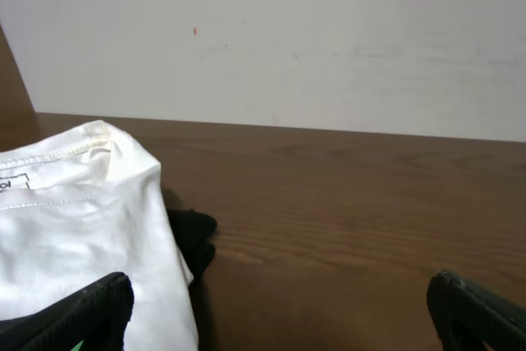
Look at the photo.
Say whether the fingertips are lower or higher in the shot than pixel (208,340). higher
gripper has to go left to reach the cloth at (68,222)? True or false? true
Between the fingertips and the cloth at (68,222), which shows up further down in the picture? the fingertips
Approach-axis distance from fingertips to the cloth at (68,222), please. 10.4 centimetres
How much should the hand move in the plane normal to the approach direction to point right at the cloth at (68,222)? left 14.3 centimetres / down 4.9 centimetres
